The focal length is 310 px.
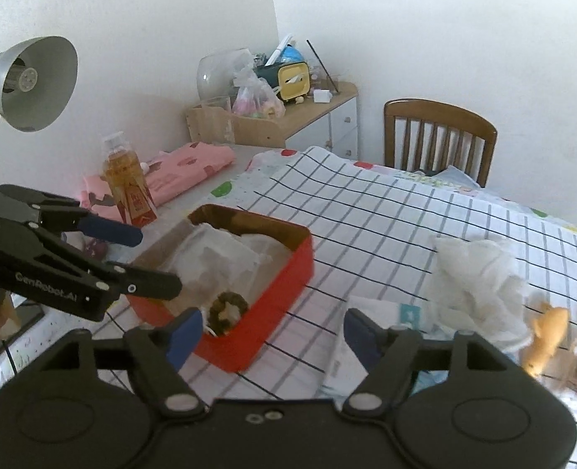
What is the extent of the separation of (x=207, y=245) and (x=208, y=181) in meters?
0.30

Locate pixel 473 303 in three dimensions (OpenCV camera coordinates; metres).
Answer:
(0.204, 0.074, 0.293)

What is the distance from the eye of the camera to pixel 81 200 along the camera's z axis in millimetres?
627

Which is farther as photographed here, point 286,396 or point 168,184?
point 168,184

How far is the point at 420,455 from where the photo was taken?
0.04m

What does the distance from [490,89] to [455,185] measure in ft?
2.26

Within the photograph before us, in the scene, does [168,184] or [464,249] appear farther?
[168,184]

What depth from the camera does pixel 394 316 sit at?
12.02 inches

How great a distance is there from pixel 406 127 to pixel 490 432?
1225 millimetres

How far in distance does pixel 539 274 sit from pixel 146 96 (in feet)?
3.18

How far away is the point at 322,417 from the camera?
5.2 centimetres

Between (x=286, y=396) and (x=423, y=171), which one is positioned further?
(x=423, y=171)

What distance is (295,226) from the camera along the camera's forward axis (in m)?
0.39

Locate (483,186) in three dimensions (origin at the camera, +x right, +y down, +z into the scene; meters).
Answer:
(0.695, -0.171, 0.936)

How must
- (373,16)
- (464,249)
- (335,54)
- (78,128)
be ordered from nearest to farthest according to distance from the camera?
1. (464,249)
2. (78,128)
3. (373,16)
4. (335,54)

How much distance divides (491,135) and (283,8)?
963mm

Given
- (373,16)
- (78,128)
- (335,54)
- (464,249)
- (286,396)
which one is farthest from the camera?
(335,54)

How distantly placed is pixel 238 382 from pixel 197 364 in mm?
52

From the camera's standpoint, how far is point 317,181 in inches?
23.20

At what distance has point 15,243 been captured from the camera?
0.11 metres

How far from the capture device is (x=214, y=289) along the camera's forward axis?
34.4cm

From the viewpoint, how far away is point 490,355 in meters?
0.07

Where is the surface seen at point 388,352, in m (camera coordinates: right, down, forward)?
(0.028, 0.033, 0.079)
